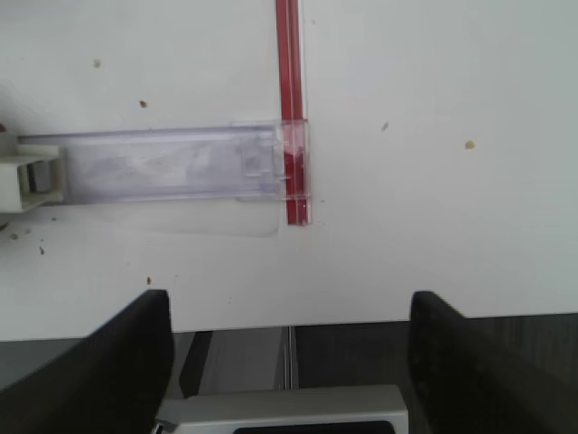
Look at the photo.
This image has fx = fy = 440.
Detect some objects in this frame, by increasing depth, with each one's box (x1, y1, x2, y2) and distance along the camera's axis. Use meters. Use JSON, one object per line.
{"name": "white plastic part", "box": [0, 145, 65, 213], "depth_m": 0.190}
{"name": "red strip", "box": [276, 0, 308, 225], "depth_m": 0.201}
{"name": "clear plastic box", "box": [20, 120, 310, 207], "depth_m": 0.214}

